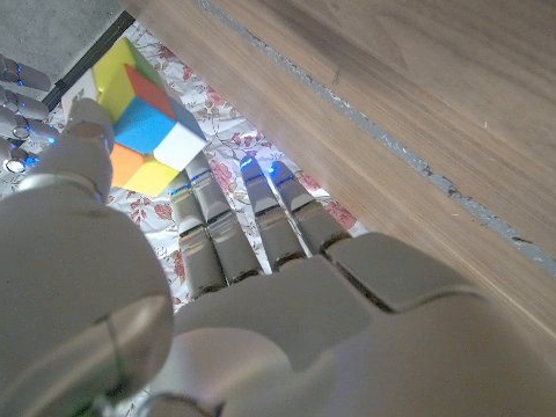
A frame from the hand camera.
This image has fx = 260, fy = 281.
1. what depth is the point at 107,73 at
(Unit: mm) Answer in a sentence.
The distance between the camera and the point at 107,73 comes out to 114mm.
2. what depth is the point at 542,141 at
(Unit: mm) Answer in a sentence.
The distance between the camera and the point at 542,141 comes out to 166mm.
3. what depth is the point at 431,115 at
(Unit: mm) Answer in a sentence.
The distance between the camera and the point at 431,115 comes out to 205mm.
4. what depth is the point at 510,299 at
(Unit: mm) Answer in a sentence.
The distance between the camera and the point at 510,299 comes out to 319mm.
5. what depth is the point at 514,56 at
(Unit: mm) Answer in a sentence.
The distance between the camera and the point at 514,56 comes out to 144mm.
